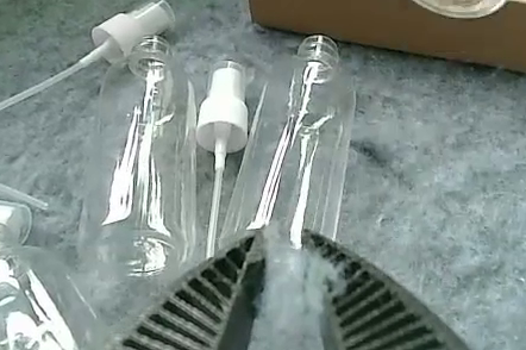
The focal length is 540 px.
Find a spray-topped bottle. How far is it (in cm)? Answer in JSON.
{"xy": [139, 210], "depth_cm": 22.8}
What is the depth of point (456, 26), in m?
0.259
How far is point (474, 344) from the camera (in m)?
0.191
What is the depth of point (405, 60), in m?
0.281
